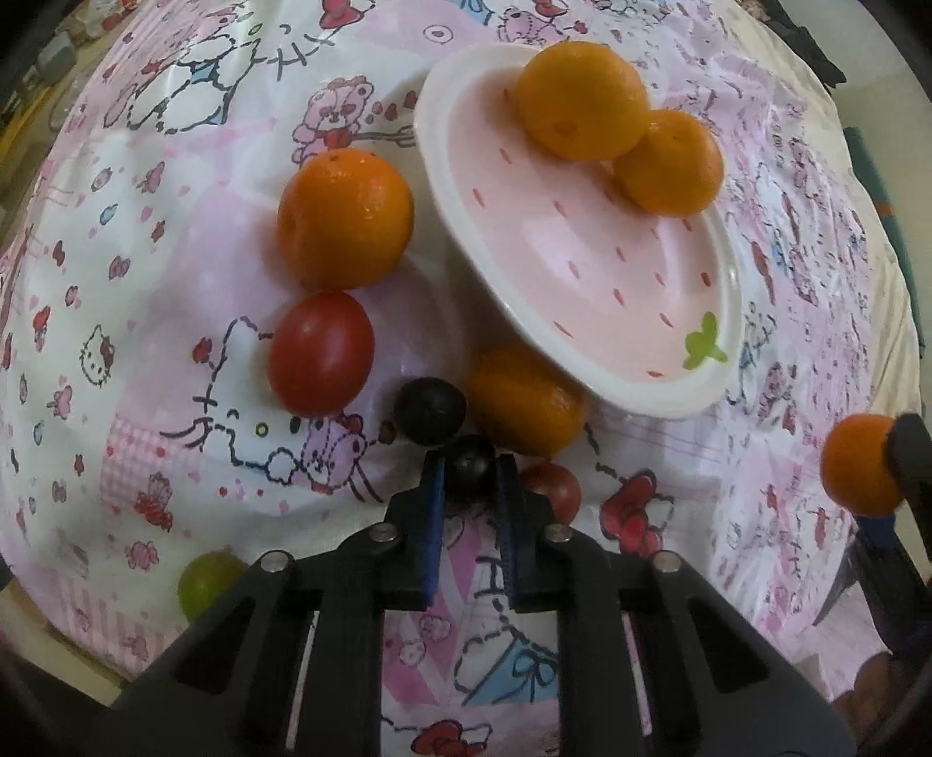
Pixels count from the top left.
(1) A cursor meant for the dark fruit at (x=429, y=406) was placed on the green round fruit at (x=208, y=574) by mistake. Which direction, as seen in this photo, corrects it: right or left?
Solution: Right
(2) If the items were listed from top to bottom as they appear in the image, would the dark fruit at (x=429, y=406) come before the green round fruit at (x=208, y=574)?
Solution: Yes
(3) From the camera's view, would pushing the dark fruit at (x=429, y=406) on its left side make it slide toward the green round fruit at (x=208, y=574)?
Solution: No
